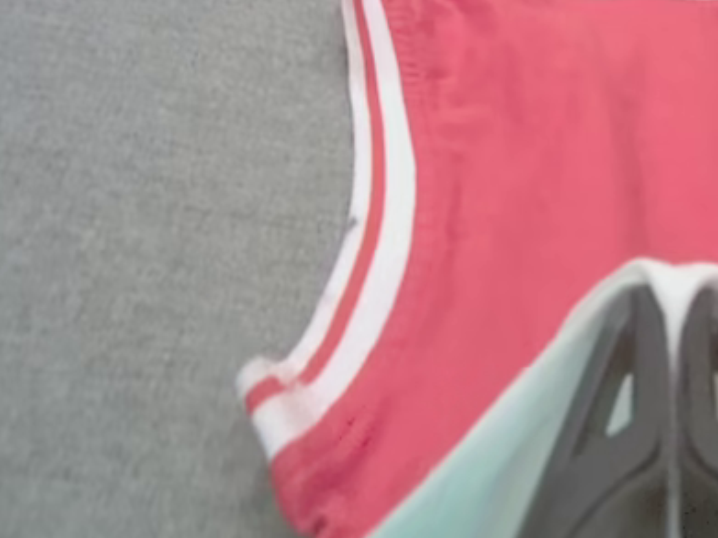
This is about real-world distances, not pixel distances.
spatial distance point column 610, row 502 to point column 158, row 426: 12.7 cm
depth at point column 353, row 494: 17.3 cm
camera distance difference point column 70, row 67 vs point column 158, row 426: 6.4 cm
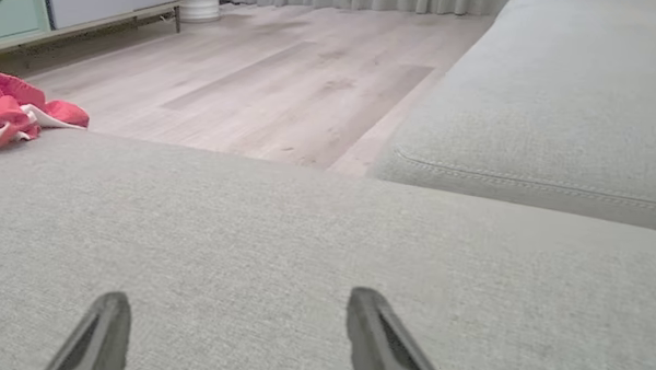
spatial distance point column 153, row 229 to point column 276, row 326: 12.2 cm
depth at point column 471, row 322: 25.2 cm
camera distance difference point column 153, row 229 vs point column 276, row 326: 8.0 cm
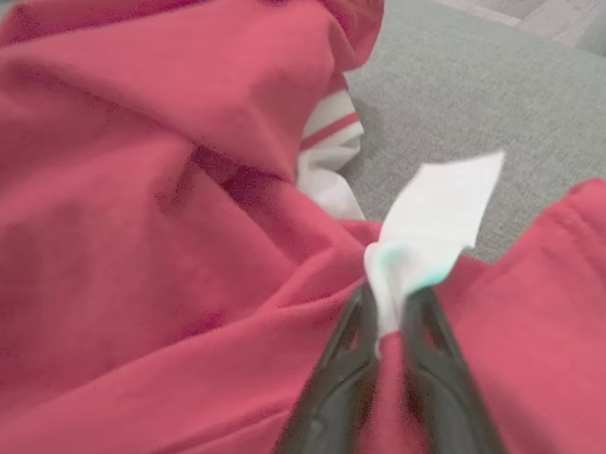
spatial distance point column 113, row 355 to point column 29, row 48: 6.9 cm
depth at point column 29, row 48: 10.7 cm
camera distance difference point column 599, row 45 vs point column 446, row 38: 10.9 cm
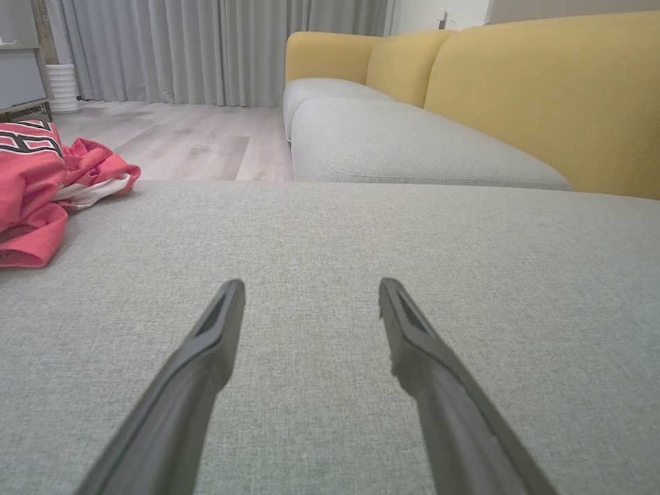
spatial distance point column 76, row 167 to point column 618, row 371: 49.8 cm
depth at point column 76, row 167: 34.5 cm
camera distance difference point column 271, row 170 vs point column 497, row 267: 142.9 cm
